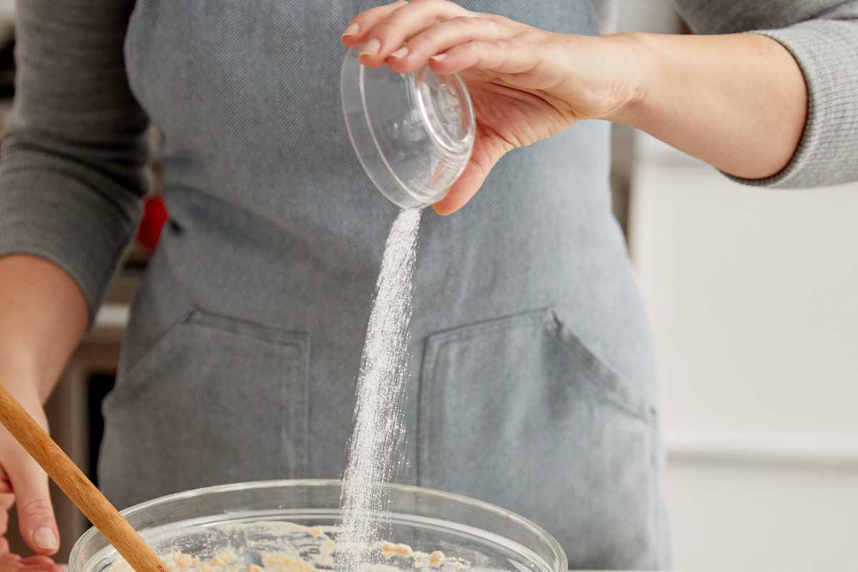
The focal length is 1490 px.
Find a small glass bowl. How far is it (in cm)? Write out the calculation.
Location: (408, 129)
Edges: (352, 51), (447, 188)
Apparent size = sqrt((447 - 352)^2 + (188 - 51)^2) = 167 px
True size: about 8.3 cm
Distance from the camera = focal length * true size / apparent size = 1490 * 8.3 / 167 = 74.1 cm
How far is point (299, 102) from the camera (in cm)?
92.5
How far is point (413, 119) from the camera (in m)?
0.733
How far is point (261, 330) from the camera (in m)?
0.969
